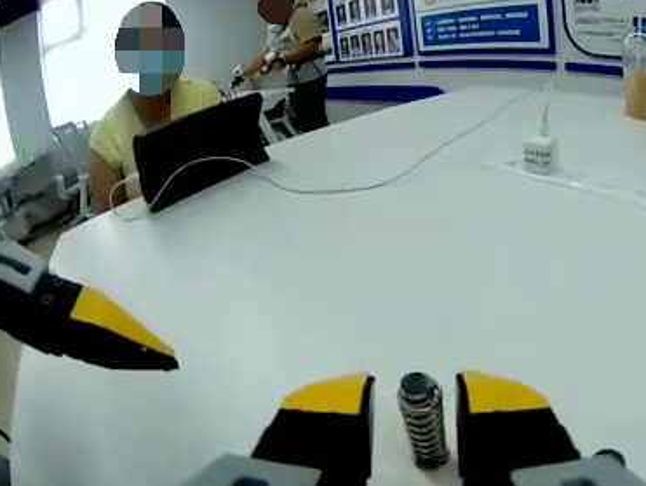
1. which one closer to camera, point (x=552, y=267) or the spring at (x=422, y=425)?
I'd say the spring at (x=422, y=425).
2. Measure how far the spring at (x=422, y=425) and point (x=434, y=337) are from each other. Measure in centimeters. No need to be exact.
roughly 9 cm
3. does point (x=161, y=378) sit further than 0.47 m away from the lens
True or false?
false
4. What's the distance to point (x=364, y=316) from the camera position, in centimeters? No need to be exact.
Roughly 24 cm.
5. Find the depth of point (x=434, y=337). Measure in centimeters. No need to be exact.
The depth is 20 cm.
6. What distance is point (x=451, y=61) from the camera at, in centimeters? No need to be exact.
Roughly 232 cm.
